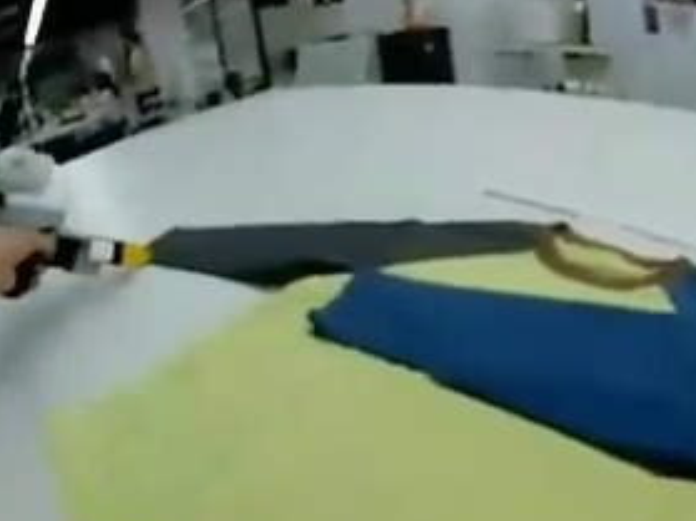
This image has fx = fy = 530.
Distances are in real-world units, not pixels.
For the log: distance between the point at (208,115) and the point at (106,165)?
~0.51 m
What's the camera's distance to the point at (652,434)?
~0.22 m
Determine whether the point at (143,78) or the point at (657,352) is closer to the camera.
the point at (657,352)
